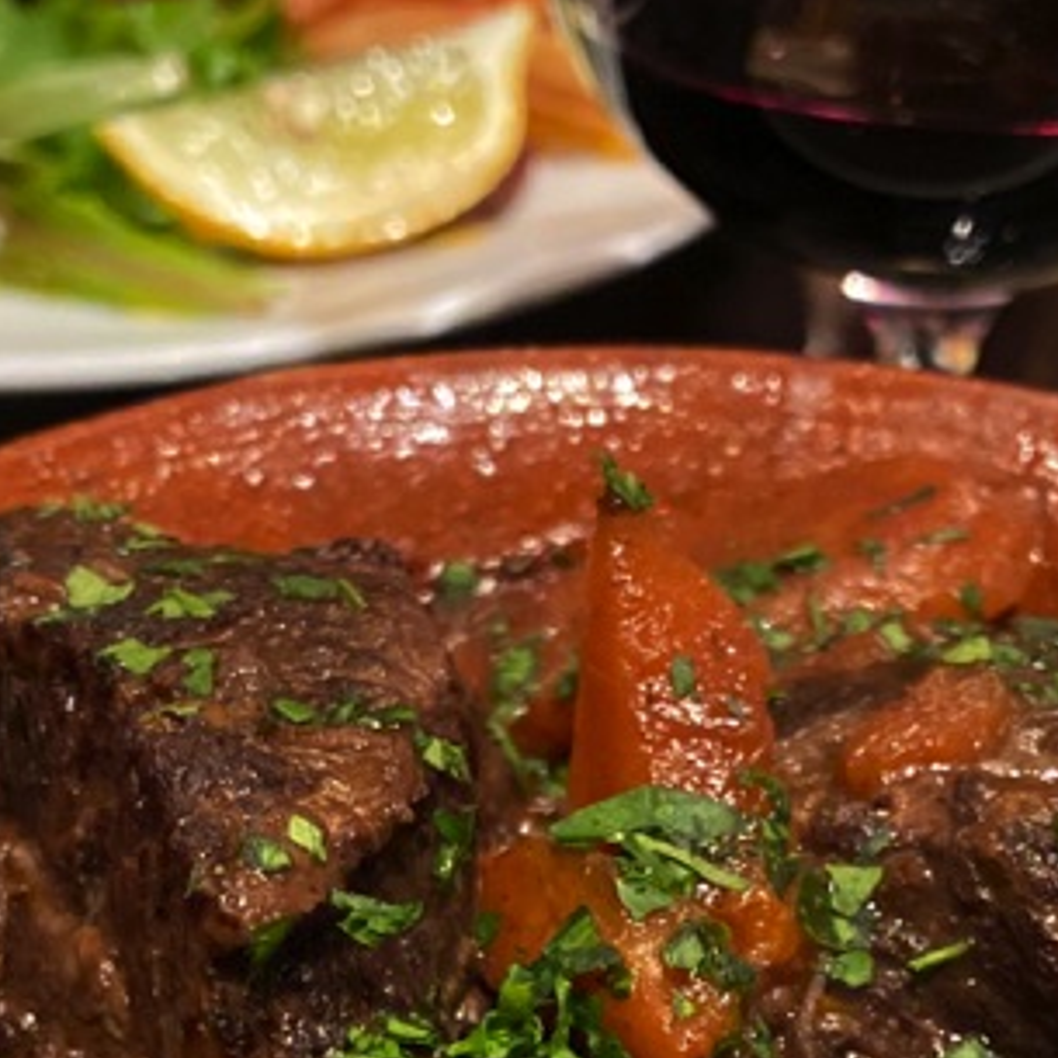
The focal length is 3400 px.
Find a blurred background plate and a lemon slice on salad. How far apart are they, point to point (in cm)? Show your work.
Blurred background plate: pixel (157, 345), depth: about 41.5 cm
Lemon slice on salad: pixel (341, 143), depth: about 46.9 cm
Difference in the image plane: about 4.2 cm
Depth difference = 46.9 - 41.5 = 5.4 cm
Straight-line distance = sqrt(difference in the image plane^2 + depth difference^2) = sqrt(4.2^2 + 5.4^2) = 6.8 cm
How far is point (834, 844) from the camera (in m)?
0.285
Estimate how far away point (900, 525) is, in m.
0.310
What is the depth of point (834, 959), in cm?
28.2
